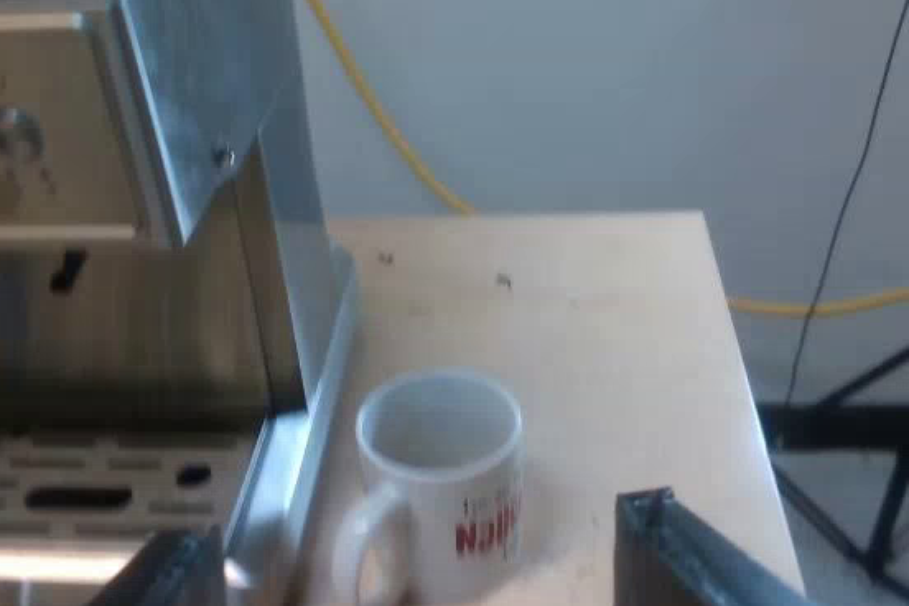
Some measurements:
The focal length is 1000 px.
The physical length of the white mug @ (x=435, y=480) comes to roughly 118 mm.
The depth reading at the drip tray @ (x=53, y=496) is 525 mm.
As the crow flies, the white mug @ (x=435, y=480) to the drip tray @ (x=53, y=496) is 206 mm.
